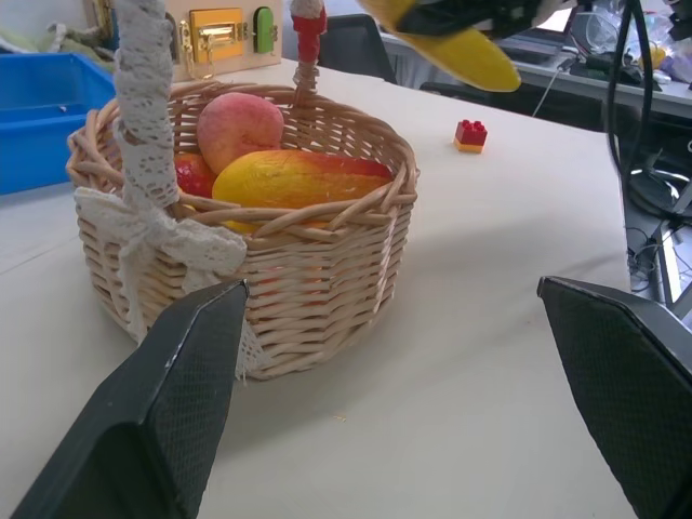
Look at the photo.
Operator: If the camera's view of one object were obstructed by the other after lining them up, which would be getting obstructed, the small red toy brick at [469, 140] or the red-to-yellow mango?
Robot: the small red toy brick
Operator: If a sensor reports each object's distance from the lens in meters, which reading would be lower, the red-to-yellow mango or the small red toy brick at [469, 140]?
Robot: the red-to-yellow mango
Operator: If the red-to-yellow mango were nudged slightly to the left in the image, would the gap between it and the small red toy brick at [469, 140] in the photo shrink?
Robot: no
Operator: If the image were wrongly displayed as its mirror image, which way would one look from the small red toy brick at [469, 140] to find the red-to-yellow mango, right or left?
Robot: right
